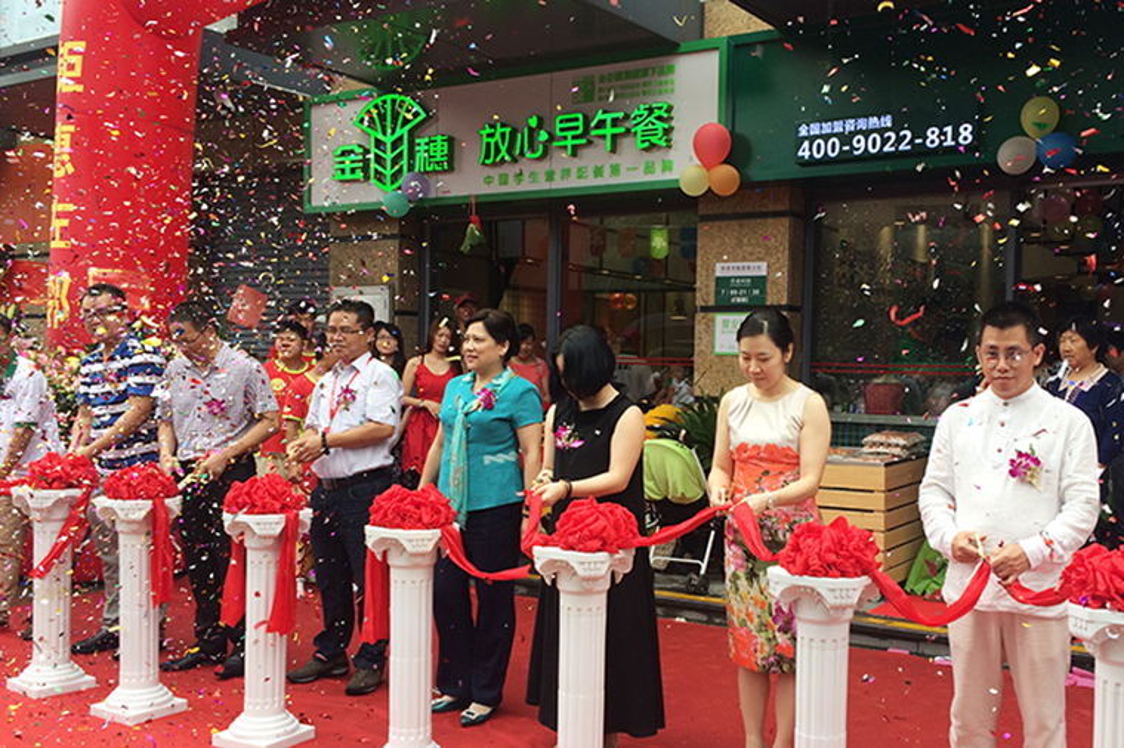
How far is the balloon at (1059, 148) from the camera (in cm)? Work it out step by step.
Endpoints: (1037, 152), (1077, 152)
True span ≈ 23.8 cm
Span in the image = 1077 − 1037 = 40 px
Focal length ≈ 1010 px
Distance from the camera = focal length × true span ÷ span in the image = 1010 × 23.8 ÷ 40 = 601.0 cm
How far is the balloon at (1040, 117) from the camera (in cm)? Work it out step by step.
Endpoints: (1038, 96), (1038, 139)
True span ≈ 26.5 cm
Span in the image = 139 − 96 = 43 px
Distance from the camera = focal length × true span ÷ span in the image = 1010 × 26.5 ÷ 43 = 622.4 cm
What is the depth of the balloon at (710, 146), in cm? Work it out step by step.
Endpoints: (709, 122), (709, 170)
True span ≈ 33.4 cm
Span in the image = 170 − 122 = 48 px
Distance from the camera = focal length × true span ÷ span in the image = 1010 × 33.4 ÷ 48 = 702.8 cm
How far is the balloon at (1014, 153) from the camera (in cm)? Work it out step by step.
Endpoints: (996, 155), (1037, 155)
True span ≈ 24.7 cm
Span in the image = 1037 − 996 = 41 px
Distance from the camera = focal length × true span ÷ span in the image = 1010 × 24.7 ÷ 41 = 608.5 cm
